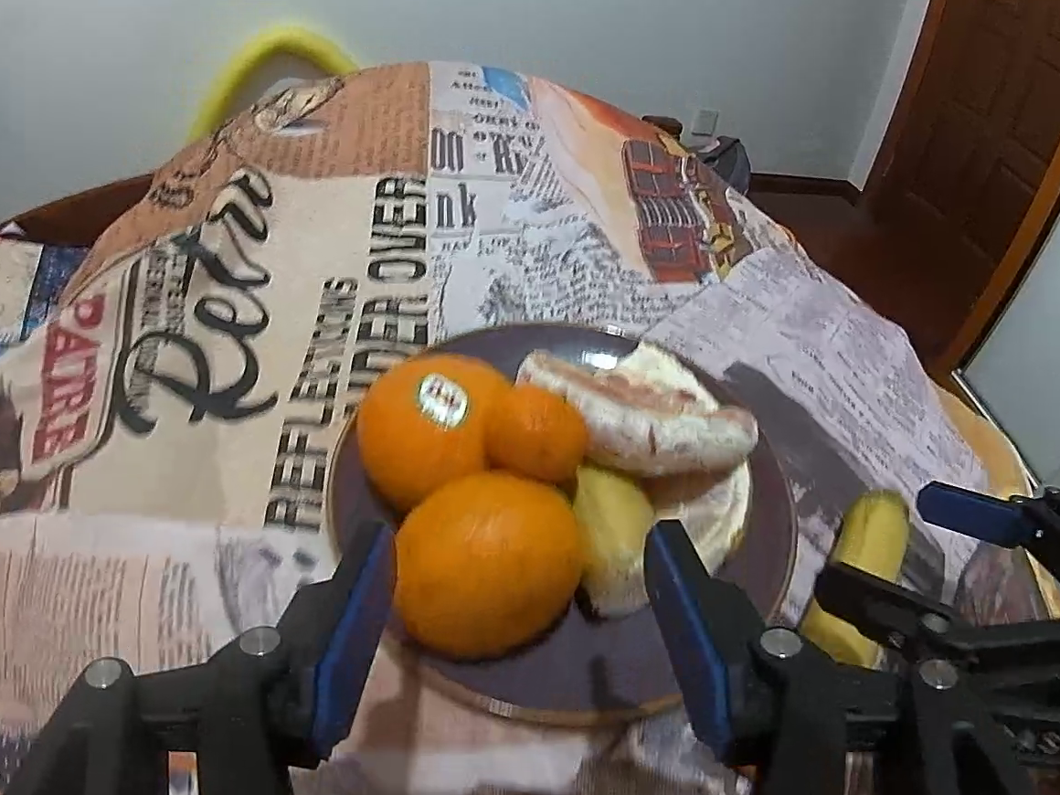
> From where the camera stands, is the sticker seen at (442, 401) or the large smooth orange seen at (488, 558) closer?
That's the large smooth orange.
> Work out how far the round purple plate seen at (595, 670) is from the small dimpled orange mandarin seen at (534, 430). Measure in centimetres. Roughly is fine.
Straight line: 9 centimeters.
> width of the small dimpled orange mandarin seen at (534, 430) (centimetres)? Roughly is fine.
Somewhere near 3 centimeters.
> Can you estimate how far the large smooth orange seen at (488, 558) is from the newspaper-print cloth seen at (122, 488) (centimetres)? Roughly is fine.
~17 centimeters
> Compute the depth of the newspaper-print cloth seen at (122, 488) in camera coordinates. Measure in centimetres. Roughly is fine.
Depth: 20 centimeters.
